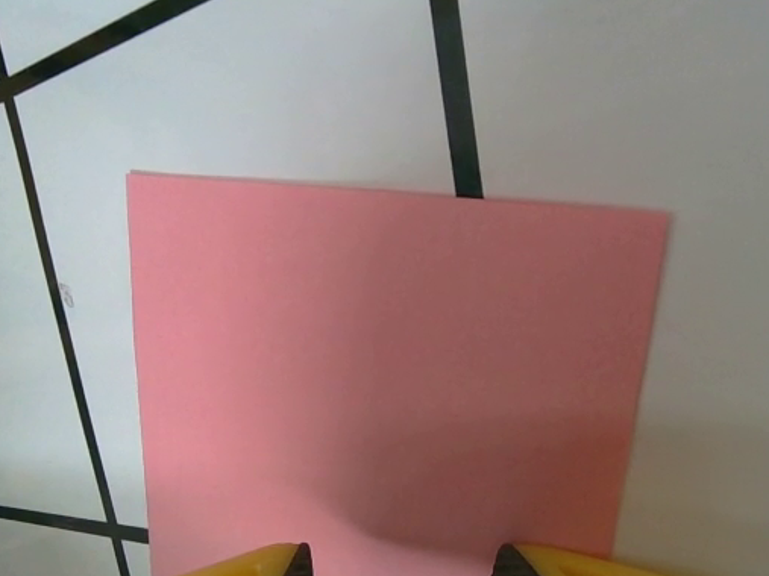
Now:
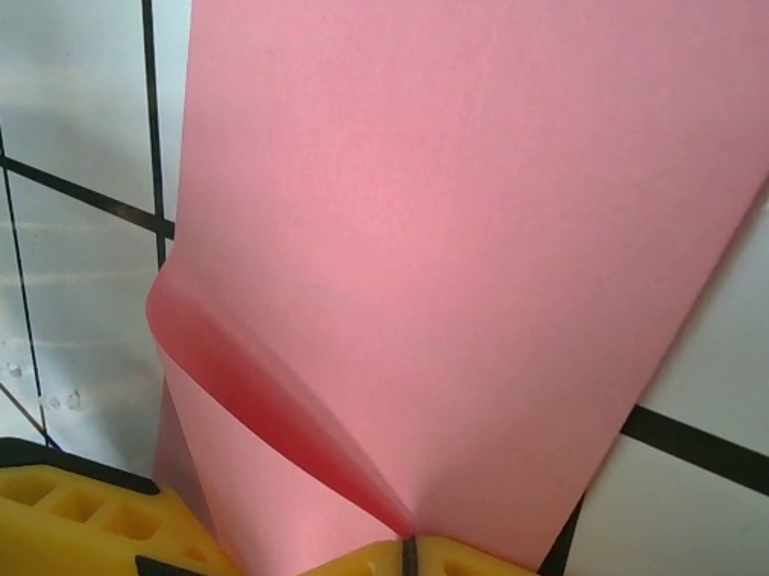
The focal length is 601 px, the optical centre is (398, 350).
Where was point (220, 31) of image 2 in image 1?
[146, 372]
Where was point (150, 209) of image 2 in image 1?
[102, 520]
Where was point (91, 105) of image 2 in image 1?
[23, 439]
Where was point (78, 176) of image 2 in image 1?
[15, 500]
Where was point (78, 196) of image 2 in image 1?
[17, 518]
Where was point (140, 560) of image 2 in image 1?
out of view
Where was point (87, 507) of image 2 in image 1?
out of view
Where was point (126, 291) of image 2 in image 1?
out of view
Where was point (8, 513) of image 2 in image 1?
out of view
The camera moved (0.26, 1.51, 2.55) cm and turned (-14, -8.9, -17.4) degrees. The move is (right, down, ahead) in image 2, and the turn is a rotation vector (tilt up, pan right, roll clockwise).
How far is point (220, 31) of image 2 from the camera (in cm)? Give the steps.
Same point in image 1: (146, 372)
Lens distortion: small
Without the rotation = (146, 372) rotated by (14, 8.9, 17.4) degrees = (269, 166)
Parallax in y = 166 - 31 = 135 px
Pixels from centre = 166 - 350 = -184 px
Depth = (focal length * move down - pixels from centre * move ahead) / parallax = (601 * 1.51 - (-184) * 2.55) / 135 = (907.51 - (-469.2)) / 135 = 1376.71 / 135 = 10.2 cm
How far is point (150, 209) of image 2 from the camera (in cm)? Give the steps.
Same point in image 1: (102, 520)
Lens distortion: small
Without the rotation = (102, 520) rotated by (14, 8.9, 17.4) degrees = (202, 291)
Parallax in y = 291 - 209 = 82 px
Pixels from centre = 291 - 350 = -59 px
Depth = (focal length * move down - pixels from centre * move ahead) / parallax = (601 * 1.51 - (-59) * 2.55) / 82 = (907.51 - (-150.45)) / 82 = 1057.96 / 82 = 12.9 cm
